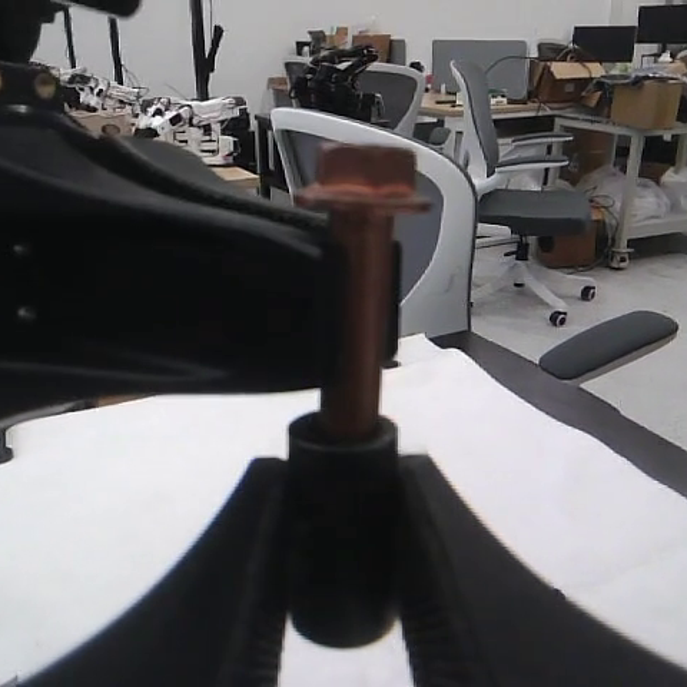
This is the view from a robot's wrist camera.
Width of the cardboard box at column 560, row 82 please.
roughly 0.19 m
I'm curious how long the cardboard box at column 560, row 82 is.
roughly 0.28 m
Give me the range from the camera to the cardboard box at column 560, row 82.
roughly 3.58 m
